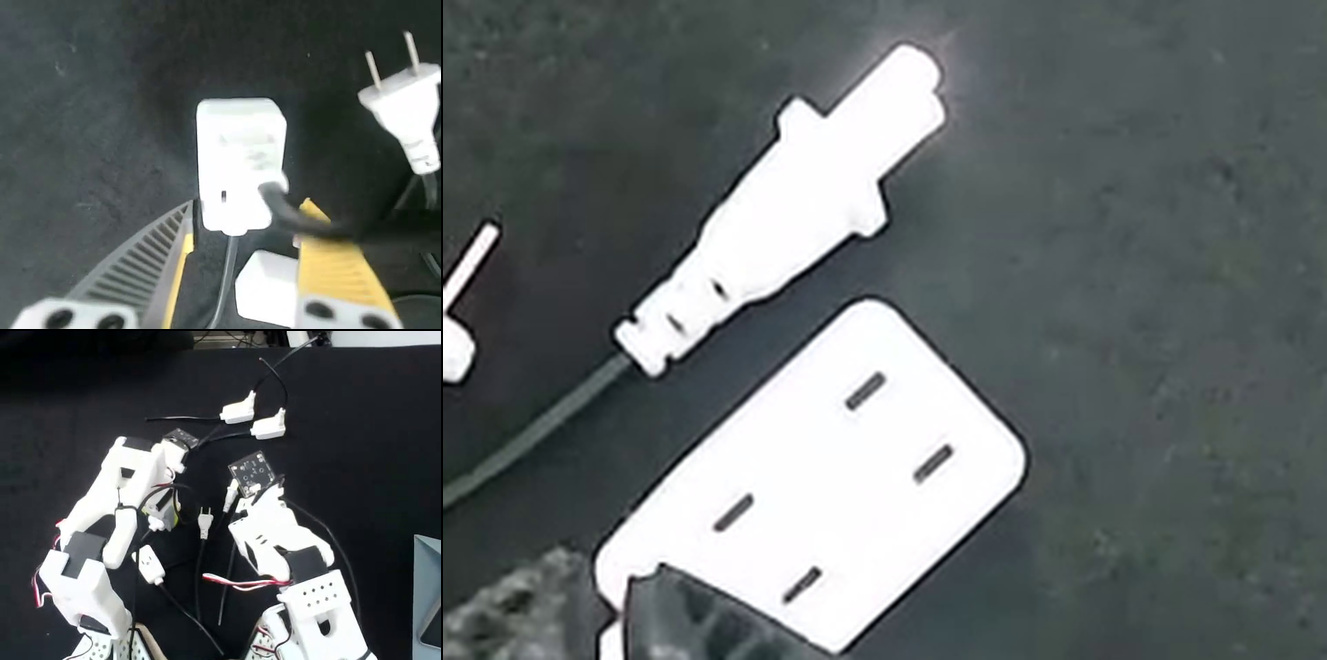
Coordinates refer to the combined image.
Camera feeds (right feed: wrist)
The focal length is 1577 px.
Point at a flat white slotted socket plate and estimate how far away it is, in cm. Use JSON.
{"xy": [824, 460], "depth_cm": 18.8}
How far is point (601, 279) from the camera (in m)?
0.210
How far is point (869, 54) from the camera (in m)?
0.219
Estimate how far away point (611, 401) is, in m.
0.207
